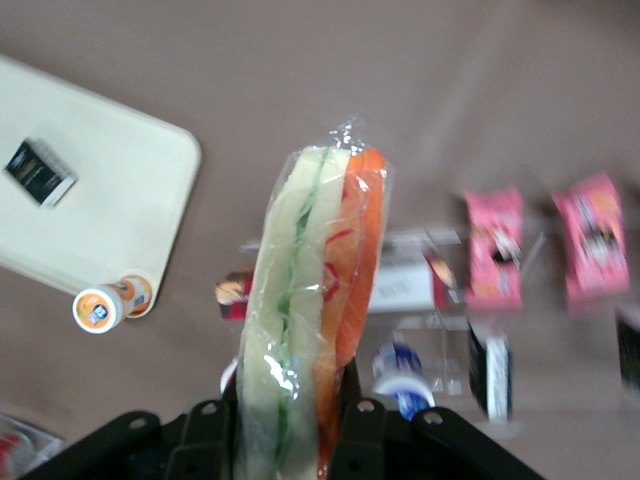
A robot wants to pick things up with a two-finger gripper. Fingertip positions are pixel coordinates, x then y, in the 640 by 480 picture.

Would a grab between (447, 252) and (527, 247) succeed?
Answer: Yes

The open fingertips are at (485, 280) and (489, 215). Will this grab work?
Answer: No

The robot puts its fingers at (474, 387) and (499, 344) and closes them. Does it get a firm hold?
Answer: No

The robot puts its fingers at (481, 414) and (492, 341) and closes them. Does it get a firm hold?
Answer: No

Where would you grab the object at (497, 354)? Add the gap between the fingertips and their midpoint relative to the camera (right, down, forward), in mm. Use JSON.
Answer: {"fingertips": [[460, 366], [514, 365]], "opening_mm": 51, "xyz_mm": [160, 124, 376]}

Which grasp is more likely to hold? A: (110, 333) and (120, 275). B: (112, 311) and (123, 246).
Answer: A

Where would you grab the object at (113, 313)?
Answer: [[98, 276], [124, 329]]

